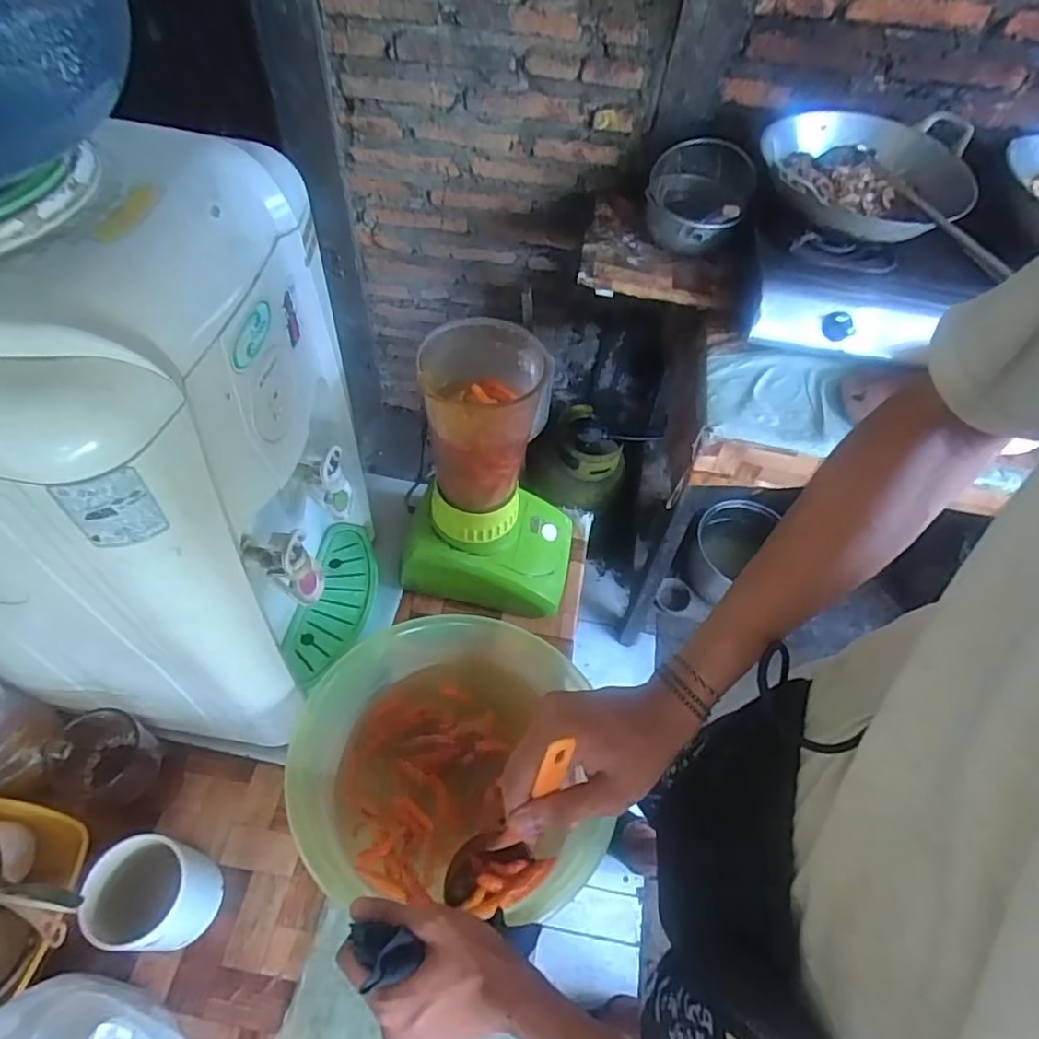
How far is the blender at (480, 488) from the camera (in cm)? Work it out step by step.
Endpoints: (504, 320), (483, 609)
Physical span ≈ 32.0 cm
Span in the image = sqrt((504 - 483)^2 + (609 - 320)^2) = 290 px
Focal length ≈ 630 px
Distance = focal length * physical span / span in the image = 630 * 32.0 / 290 = 69.5 cm
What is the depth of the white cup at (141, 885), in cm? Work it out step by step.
Endpoints: (80, 892), (224, 892)
Physical span ≈ 12.5 cm
Span in the image = 224 - 80 = 144 px
Distance = focal length * physical span / span in the image = 630 * 12.5 / 144 = 54.7 cm
